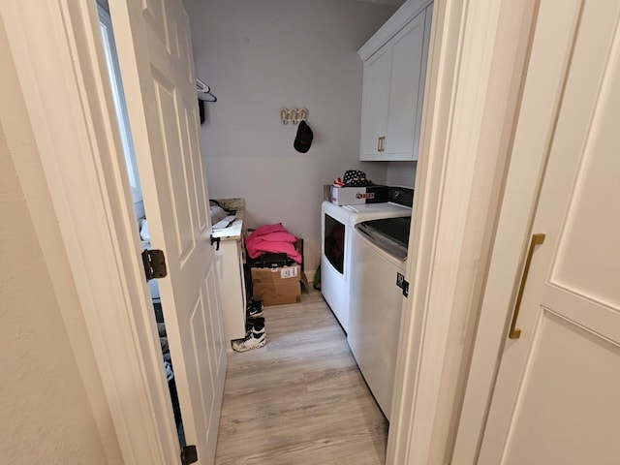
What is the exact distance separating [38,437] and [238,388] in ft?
4.11

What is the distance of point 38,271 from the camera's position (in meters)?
0.51

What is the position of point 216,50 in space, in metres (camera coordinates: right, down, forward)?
(-0.80, -1.55, 2.24)

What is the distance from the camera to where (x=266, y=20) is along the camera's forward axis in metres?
2.26

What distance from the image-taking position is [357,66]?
2.51m

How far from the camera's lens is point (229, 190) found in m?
2.55

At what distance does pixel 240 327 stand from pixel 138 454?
1.17 m

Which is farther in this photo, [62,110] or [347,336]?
[347,336]

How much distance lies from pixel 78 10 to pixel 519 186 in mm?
1022

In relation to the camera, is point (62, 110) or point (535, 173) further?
point (535, 173)

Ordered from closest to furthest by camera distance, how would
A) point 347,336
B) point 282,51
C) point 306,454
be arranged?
point 306,454
point 347,336
point 282,51

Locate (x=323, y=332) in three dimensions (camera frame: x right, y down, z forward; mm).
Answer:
(104, 796, 2084)

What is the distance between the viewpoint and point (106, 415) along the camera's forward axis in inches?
26.2

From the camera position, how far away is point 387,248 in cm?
122

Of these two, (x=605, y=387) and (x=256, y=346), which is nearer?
(x=605, y=387)

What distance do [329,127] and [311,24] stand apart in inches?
34.3

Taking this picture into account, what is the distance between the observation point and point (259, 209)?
104 inches

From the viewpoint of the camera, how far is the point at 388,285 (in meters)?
1.21

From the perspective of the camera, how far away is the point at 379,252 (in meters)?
1.29

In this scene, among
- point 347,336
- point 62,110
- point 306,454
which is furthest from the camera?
point 347,336

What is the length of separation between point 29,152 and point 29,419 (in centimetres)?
49

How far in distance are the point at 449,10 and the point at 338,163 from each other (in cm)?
209

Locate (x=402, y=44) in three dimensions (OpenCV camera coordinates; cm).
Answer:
(61, -124, 173)
